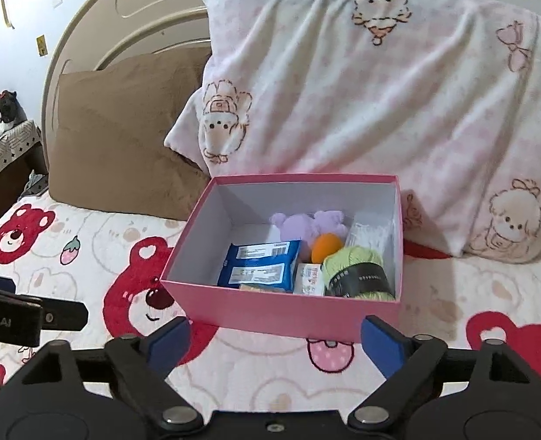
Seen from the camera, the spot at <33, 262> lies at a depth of 0.598 meters.
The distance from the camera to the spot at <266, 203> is 0.518 meters.
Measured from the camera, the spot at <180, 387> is 0.360 meters away.
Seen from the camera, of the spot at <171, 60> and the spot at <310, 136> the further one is the spot at <171, 60>.
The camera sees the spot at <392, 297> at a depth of 0.351 meters.
